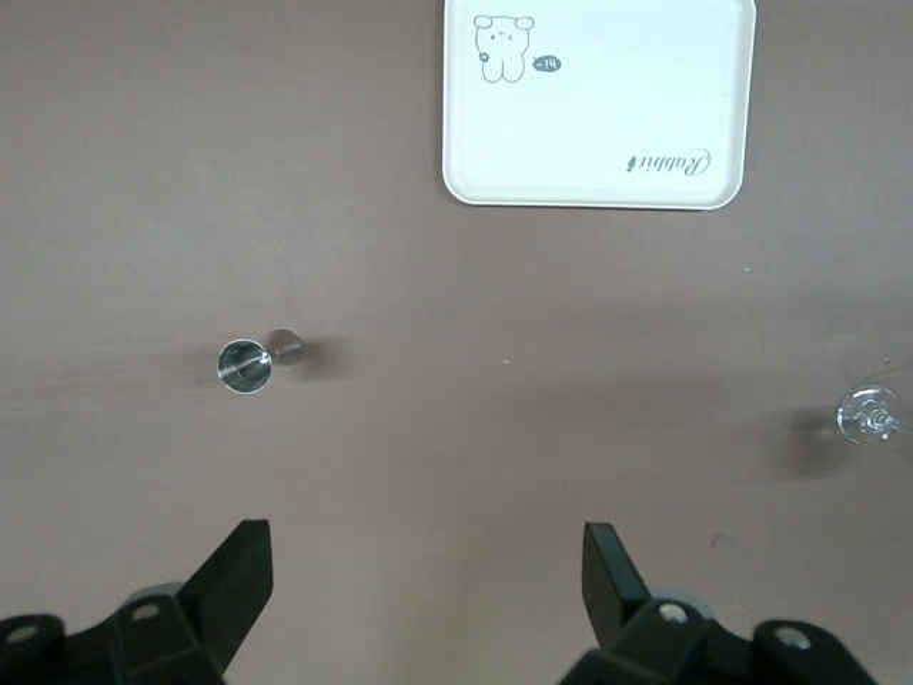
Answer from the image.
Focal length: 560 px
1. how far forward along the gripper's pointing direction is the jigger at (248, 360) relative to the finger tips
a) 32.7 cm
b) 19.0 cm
a
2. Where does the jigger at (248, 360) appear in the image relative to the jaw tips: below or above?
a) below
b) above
b
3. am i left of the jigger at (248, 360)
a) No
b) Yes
a
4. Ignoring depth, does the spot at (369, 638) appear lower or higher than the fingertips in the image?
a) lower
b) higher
a
